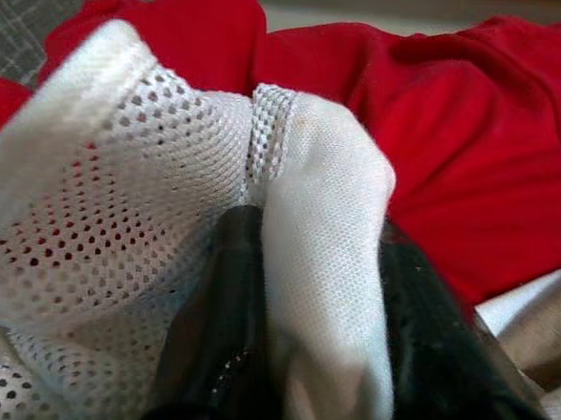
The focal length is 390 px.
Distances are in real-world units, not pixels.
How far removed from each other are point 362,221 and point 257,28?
78 mm

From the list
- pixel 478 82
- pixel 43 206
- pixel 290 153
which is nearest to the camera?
pixel 43 206

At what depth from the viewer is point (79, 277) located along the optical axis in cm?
6.9

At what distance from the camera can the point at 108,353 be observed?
7.1 centimetres

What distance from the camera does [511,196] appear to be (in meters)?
0.100

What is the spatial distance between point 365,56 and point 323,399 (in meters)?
0.102

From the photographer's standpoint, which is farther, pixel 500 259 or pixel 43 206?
pixel 500 259

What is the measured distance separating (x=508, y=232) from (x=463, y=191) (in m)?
0.015

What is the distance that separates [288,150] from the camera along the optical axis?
0.264 ft

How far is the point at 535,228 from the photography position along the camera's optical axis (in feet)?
0.323

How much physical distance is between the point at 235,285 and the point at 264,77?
72 millimetres

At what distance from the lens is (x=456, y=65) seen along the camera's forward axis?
12.0 centimetres

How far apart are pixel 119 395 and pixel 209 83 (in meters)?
0.074

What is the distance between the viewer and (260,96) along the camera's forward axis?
91 millimetres

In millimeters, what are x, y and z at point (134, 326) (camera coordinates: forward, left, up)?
(74, 28, -22)

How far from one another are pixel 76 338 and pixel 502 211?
101 mm

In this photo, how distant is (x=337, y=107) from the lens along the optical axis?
0.089 metres

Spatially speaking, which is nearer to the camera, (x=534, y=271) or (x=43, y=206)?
(x=43, y=206)

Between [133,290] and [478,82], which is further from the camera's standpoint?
[478,82]

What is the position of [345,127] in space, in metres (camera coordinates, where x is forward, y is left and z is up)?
(0.083, -0.014, 0.018)

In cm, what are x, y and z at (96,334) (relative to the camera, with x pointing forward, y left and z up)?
(7.2, 3.4, -2.3)

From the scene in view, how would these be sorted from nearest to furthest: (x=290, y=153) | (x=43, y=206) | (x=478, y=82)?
(x=43, y=206) → (x=290, y=153) → (x=478, y=82)

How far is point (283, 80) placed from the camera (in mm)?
114
